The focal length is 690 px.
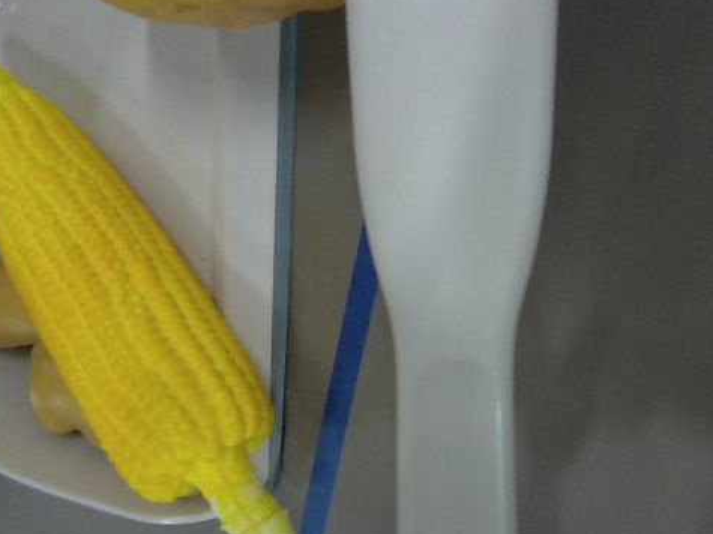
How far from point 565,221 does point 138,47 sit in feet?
0.525

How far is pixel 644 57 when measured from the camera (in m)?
0.163

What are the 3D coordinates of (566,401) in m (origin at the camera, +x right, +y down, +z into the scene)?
(0.058, 0.037, 0.188)

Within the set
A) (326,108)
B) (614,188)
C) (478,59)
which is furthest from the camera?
(326,108)

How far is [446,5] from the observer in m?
0.102

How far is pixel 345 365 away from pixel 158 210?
0.088 m

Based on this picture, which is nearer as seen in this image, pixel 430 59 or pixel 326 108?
pixel 430 59

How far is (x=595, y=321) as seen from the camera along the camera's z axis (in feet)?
0.591

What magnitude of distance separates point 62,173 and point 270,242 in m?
0.070

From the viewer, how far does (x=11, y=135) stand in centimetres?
23.5

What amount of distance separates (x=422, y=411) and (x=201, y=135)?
155 millimetres

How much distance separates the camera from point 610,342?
7.04 inches

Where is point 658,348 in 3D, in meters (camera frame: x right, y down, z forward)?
(0.077, 0.021, 0.172)

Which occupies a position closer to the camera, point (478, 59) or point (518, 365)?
point (478, 59)

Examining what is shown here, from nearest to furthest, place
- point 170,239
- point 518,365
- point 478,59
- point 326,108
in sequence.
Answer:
point 478,59 < point 518,365 < point 326,108 < point 170,239

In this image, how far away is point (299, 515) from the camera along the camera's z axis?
0.255m

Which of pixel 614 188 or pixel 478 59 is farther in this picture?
pixel 614 188

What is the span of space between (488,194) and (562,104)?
3.21 inches

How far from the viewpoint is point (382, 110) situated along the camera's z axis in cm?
11.0

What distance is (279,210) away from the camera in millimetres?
229

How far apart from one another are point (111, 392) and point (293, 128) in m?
0.098

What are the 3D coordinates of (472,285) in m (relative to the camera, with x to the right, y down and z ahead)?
(0.018, 0.003, 0.110)

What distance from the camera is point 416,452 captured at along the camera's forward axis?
0.115 meters
